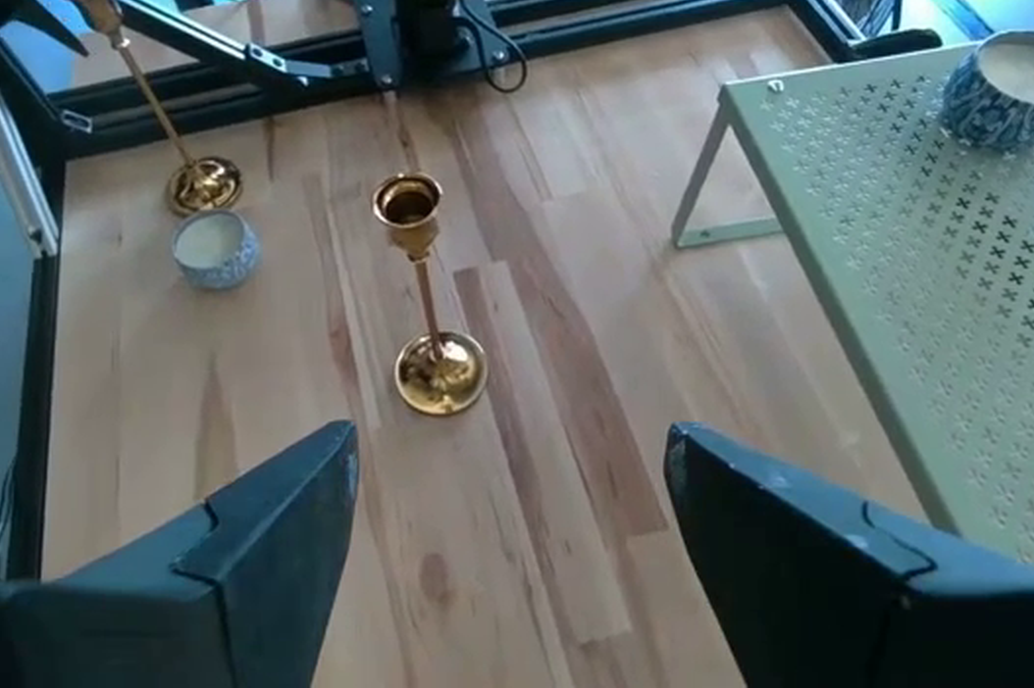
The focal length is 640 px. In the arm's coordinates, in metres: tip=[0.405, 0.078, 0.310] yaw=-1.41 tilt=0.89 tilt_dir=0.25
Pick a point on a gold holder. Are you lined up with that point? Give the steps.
Gold holder: pixel (440, 365)
Where the gripper would land if it went straight down: (539, 632)
Error right in the picture ≈ -0.061 m
Error up in the picture ≈ 0.174 m
Picture right, in the arm's axes = (cos(yaw), sin(yaw)) = (cos(-1.41), sin(-1.41)) = (0.160, -0.987)
Picture up, in the arm's axes = (-sin(yaw), cos(yaw)) = (0.987, 0.160)
Move = error right × picture right + error up × picture up = -0.061 × (0.160, -0.987) + 0.174 × (0.987, 0.160) = (0.162, 0.088) m
Goal = tip + move = (0.405, 0.078) + (0.162, 0.088) = (0.567, 0.166) m
Length of the move = √(0.162² + 0.088²) = 0.184 m
Lined up (within 0.02 m)? 0.184 ≥ 0.02, so no
